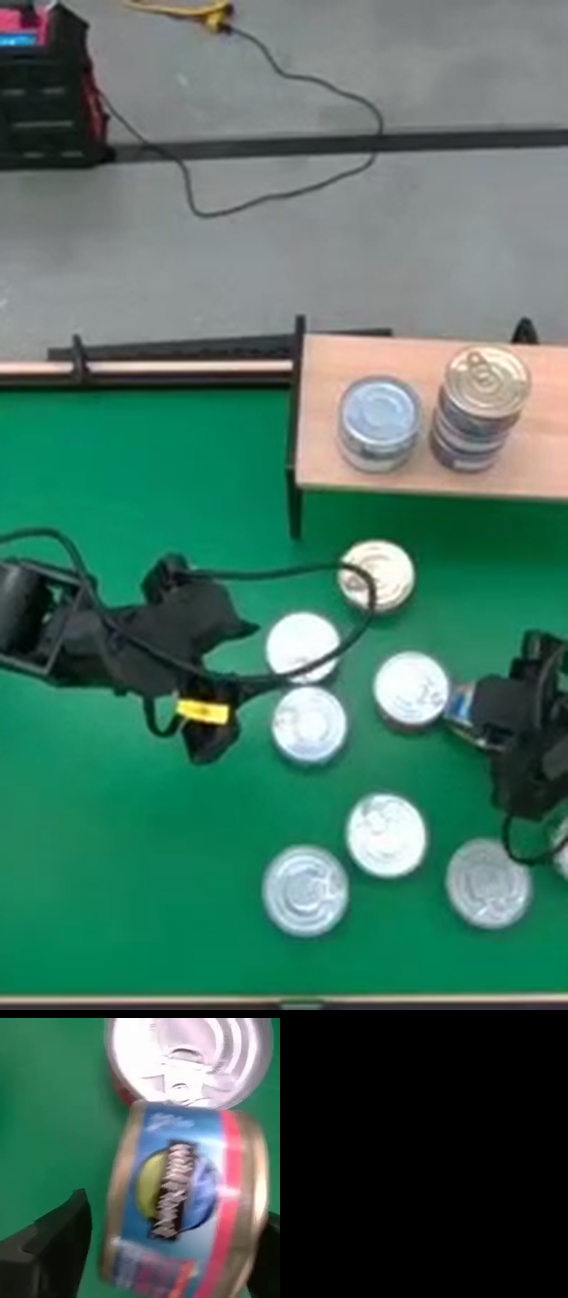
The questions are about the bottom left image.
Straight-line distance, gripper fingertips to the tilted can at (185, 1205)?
3.9 cm
